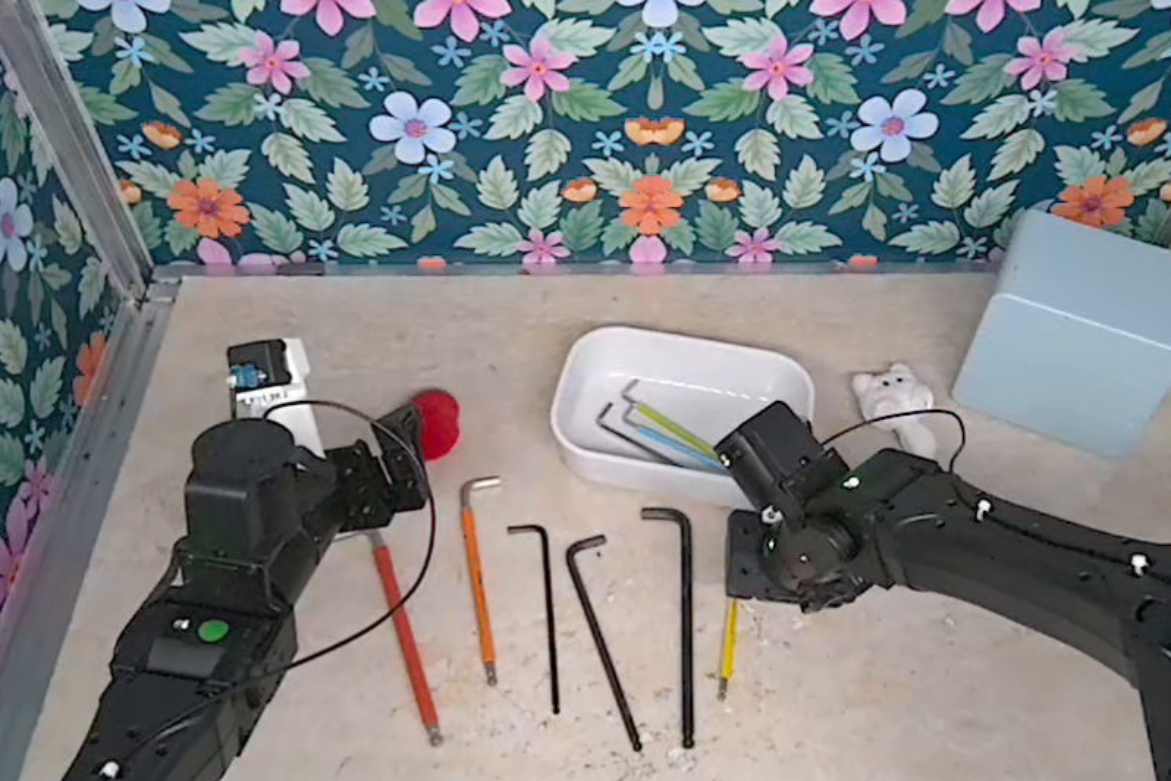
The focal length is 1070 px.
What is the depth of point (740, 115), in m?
1.11
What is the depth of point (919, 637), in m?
0.95
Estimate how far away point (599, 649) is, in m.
0.94
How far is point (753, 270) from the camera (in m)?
1.26
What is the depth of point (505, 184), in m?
1.18
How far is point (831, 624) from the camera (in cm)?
95.3
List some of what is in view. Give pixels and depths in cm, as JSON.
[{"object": "medium black hex key", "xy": [599, 631], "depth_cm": 95.2}, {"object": "thin black hex key", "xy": [511, 527], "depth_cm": 101.7}, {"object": "small silver hex key", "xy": [600, 419], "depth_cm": 109.6}, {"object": "large black hex key", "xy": [690, 690], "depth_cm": 91.2}, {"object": "red plush apple", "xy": [435, 408], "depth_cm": 109.6}, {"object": "orange handled hex key", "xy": [483, 480], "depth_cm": 105.0}]
